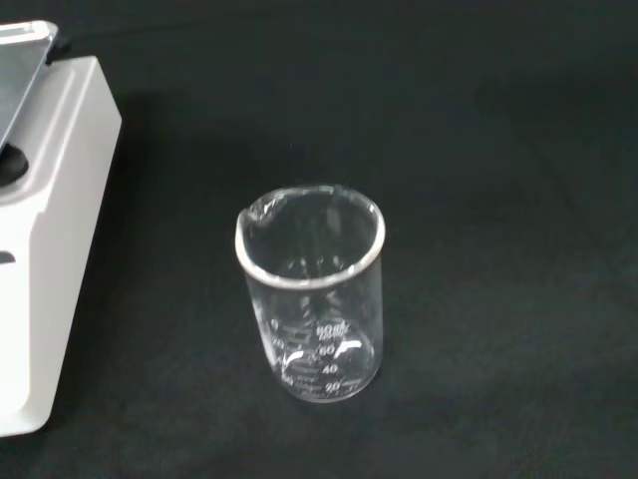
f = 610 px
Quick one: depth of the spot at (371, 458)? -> 229 mm
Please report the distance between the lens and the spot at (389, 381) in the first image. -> 253 mm
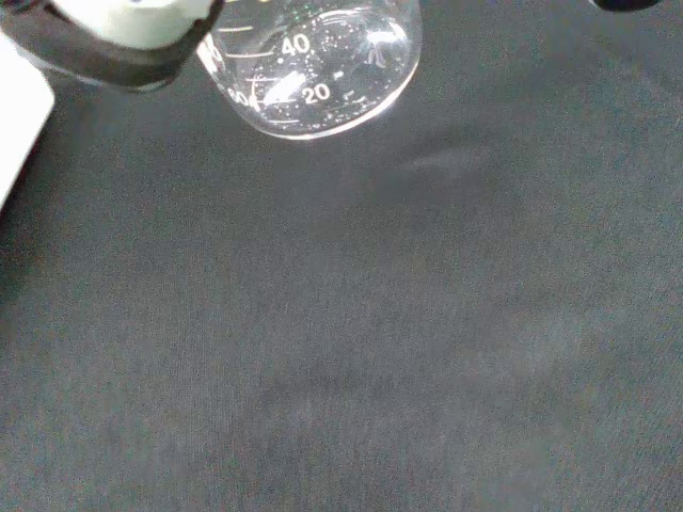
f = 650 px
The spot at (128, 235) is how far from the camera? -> 240 mm
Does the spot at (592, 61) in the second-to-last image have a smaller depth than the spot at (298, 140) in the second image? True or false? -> false
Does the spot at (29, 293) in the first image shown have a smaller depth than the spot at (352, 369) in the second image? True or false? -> false
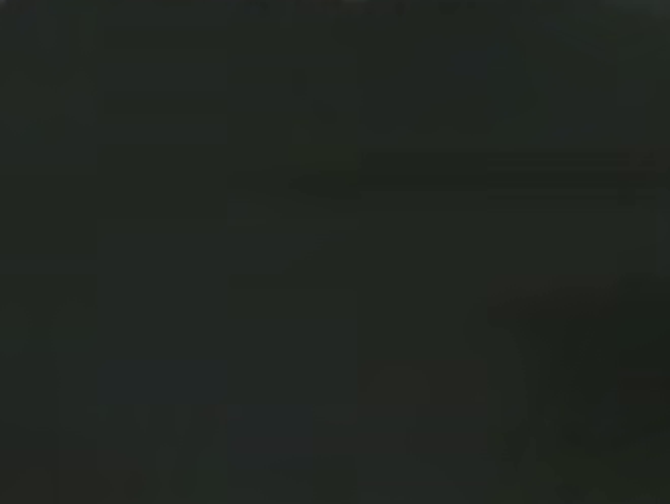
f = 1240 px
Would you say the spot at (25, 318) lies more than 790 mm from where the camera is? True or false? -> false
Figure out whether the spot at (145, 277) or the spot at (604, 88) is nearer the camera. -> the spot at (145, 277)
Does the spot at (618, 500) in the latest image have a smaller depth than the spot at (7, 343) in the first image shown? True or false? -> false
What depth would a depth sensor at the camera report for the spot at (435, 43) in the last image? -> 847 mm
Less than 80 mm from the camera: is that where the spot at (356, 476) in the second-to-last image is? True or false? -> false
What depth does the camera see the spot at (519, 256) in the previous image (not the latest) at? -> 183 mm
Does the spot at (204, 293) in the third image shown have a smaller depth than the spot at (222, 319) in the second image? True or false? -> false
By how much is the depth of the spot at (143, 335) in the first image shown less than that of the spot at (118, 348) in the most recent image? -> 241 mm
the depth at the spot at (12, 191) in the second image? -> 292 mm
